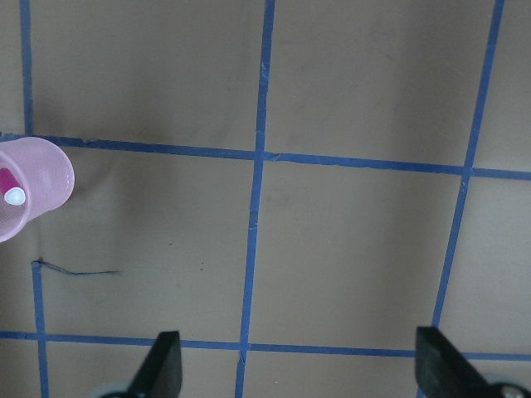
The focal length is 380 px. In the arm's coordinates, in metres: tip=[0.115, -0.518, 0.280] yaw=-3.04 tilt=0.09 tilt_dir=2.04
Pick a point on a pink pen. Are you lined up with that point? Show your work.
Pink pen: at (13, 194)
Spot straight below the gripper: (270, 207)
Offset right in the image ~ -0.210 m
Offset up in the image ~ 0.040 m
Image right, in the arm's axes = (cos(yaw), sin(yaw)) = (cos(-3.04), sin(-3.04)) = (-0.995, -0.101)
Image up, in the arm's axes = (-sin(yaw), cos(yaw)) = (0.101, -0.995)
Move = offset right * image right + offset up * image up = -0.210 * (-0.995, -0.101) + 0.040 * (0.101, -0.995) = (0.213, -0.019) m
Target = tip + move = (0.115, -0.518) + (0.213, -0.019) = (0.328, -0.537) m
Length of the move = sqrt(0.213**2 + (-0.019)**2) = 0.214 m
Lined up (within 0.02 m)? 0.214 >= 0.02, so no
